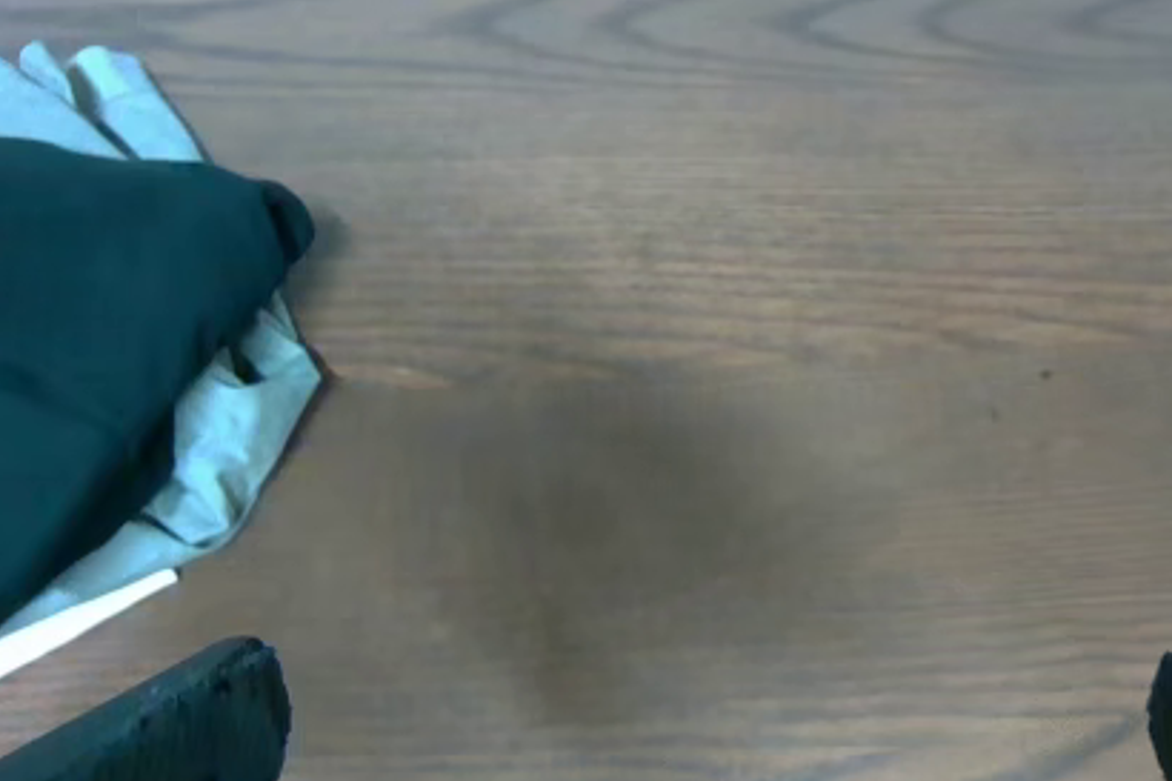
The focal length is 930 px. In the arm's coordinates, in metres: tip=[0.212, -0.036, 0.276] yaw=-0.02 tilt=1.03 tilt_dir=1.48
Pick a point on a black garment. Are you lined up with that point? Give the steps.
Black garment: at (35, 278)
Going straight down, the gripper lands: below the image
Error right in the image: about -0.219 m
Error up in the image: about 0.170 m
Image right, in the arm's axes = (cos(yaw), sin(yaw)) = (cos(-0.02), sin(-0.02)) = (1.000, -0.020)
Image up, in the arm's axes = (-sin(yaw), cos(yaw)) = (0.020, 1.000)
Move = error right * image right + error up * image up = -0.219 * (1.000, -0.020) + 0.170 * (0.020, 1.000) = (-0.216, 0.174) m
Goal = tip + move = (0.212, -0.036) + (-0.216, 0.174) = (-0.004, 0.138) m
Length of the move = sqrt((-0.216)^2 + 0.174^2) = 0.277 m
Lined up (within 0.02 m)? 0.277 >= 0.02, so no
